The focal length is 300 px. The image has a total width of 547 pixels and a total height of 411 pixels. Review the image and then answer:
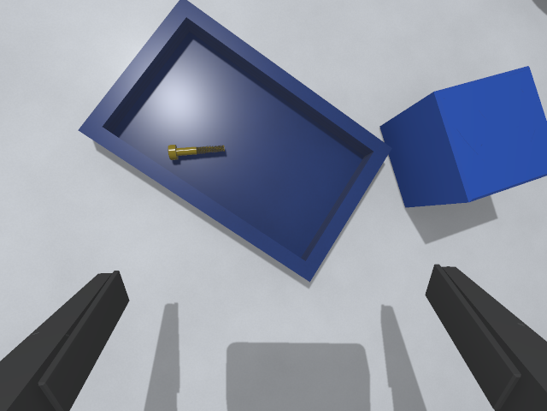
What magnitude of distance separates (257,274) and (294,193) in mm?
48

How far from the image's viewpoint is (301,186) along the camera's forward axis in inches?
6.46

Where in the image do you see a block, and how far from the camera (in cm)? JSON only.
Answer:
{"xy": [469, 140], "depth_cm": 12.8}

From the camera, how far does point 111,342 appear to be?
14.9cm

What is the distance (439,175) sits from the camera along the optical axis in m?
0.139

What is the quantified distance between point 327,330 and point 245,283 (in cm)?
5.2

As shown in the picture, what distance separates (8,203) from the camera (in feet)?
0.480

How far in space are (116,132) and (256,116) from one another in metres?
0.072

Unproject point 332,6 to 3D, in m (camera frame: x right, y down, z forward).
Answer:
(0.035, -0.116, 0.176)

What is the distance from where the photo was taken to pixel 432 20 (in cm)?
18.4

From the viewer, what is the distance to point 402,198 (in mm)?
175

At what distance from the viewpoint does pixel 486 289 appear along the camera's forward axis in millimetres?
180

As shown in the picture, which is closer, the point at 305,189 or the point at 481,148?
the point at 481,148

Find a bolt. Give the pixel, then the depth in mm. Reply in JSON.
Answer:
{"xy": [191, 151], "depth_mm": 151}

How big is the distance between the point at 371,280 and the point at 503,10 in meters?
0.192

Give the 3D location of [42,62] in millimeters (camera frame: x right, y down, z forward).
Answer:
(-117, -72, 152)

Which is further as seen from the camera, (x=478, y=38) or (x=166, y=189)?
(x=478, y=38)

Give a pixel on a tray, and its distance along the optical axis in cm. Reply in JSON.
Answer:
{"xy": [260, 128], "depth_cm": 16.3}

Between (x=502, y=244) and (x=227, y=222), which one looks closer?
(x=227, y=222)

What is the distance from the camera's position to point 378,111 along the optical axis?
0.176 metres
